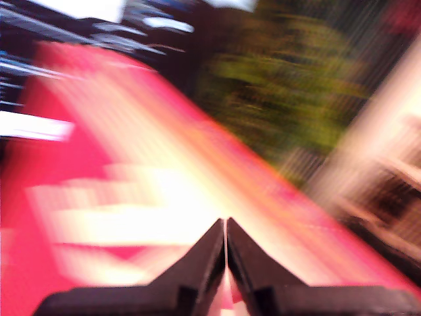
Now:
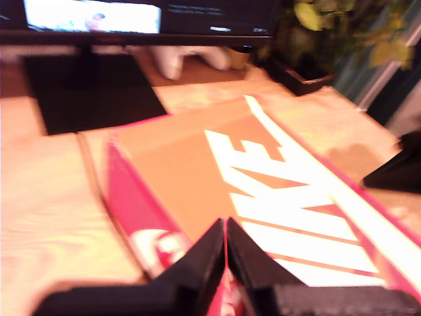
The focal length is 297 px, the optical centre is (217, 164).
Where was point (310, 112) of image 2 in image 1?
hidden
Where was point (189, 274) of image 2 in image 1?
on the gripper
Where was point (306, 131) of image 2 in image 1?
hidden
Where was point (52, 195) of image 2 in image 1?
out of view
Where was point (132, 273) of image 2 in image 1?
out of view
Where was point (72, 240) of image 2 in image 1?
out of view
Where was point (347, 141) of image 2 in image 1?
hidden
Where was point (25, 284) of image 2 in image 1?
out of view
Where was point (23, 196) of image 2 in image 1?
out of view
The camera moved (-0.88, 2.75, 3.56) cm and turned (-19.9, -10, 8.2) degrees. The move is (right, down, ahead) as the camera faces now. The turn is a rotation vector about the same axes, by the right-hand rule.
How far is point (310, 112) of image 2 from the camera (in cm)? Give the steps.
Same point in image 1: hidden, so can't triangulate
Estimated depth ≈ 64.5 cm
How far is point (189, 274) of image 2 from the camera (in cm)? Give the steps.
Same point in image 1: it moves with the camera, so can't triangulate
Estimated depth ≈ 8.5 cm
